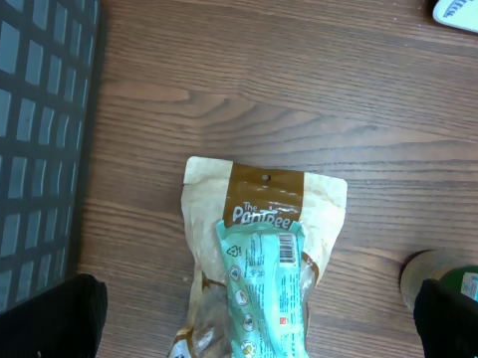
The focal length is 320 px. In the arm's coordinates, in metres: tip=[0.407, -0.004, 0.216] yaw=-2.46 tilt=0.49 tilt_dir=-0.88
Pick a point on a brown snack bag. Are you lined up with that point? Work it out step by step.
Brown snack bag: pixel (237, 193)
Going straight down, the gripper lands at: (256, 227)
Gap right in the image: about -0.018 m
Gap up in the image: about 0.029 m
Image right, in the arm's axes = (cos(yaw), sin(yaw)) = (cos(-2.46), sin(-2.46)) = (-0.777, -0.630)
Image up, in the arm's axes = (-sin(yaw), cos(yaw)) = (0.630, -0.777)
Move = gap right * image right + gap up * image up = -0.018 * (-0.777, -0.630) + 0.029 * (0.630, -0.777) = (0.032, -0.011) m
Goal = tip + move = (0.407, -0.004) + (0.032, -0.011) = (0.439, -0.015) m
Length of the move = sqrt(0.032^2 + (-0.011)^2) = 0.034 m
Lined up (within 0.02 m)? 0.034 >= 0.02, so no
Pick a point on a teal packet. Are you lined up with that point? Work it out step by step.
Teal packet: pixel (261, 248)
Going straight down, the gripper lands at: (256, 227)
Gap right in the image: about 0.004 m
Gap up in the image: about -0.016 m
Image right, in the arm's axes = (cos(yaw), sin(yaw)) = (cos(-2.46), sin(-2.46)) = (-0.777, -0.630)
Image up, in the arm's axes = (-sin(yaw), cos(yaw)) = (0.630, -0.777)
Move = gap right * image right + gap up * image up = 0.004 * (-0.777, -0.630) + (-0.016) * (0.630, -0.777) = (-0.013, 0.010) m
Goal = tip + move = (0.407, -0.004) + (-0.013, 0.010) = (0.394, 0.006) m
Length of the move = sqrt((-0.013)^2 + 0.010^2) = 0.016 m
Lined up (within 0.02 m)? 0.016 < 0.02, so yes
